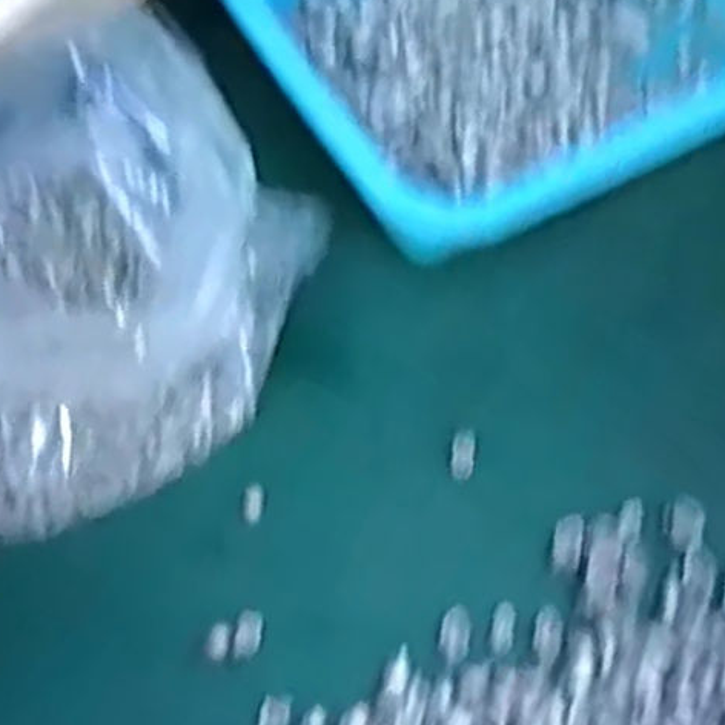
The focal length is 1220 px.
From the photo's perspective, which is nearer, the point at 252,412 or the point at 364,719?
the point at 364,719

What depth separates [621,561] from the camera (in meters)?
0.446

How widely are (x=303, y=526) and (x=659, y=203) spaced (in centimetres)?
20.6

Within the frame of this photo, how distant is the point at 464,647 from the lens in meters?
0.428

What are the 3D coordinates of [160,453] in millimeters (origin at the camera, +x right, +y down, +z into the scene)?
(-73, 32, 441)

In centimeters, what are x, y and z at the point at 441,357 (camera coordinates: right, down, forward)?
(3.1, -0.3, 47.7)

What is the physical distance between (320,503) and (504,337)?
0.100m

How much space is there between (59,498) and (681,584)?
222mm

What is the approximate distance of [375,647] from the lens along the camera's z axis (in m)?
0.425

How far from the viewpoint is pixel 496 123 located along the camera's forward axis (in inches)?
20.42

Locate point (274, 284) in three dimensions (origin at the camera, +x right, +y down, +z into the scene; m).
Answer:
(-0.034, -0.030, 0.473)

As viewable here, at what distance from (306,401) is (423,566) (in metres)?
0.075

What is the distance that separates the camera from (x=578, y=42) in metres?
0.542

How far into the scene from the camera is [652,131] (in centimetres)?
47.1

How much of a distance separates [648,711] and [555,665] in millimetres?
34

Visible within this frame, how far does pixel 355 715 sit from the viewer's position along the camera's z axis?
414mm

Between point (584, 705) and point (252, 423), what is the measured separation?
0.150 m

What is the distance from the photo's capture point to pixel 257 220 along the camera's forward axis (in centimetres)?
47.8

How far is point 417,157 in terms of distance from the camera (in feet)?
1.688
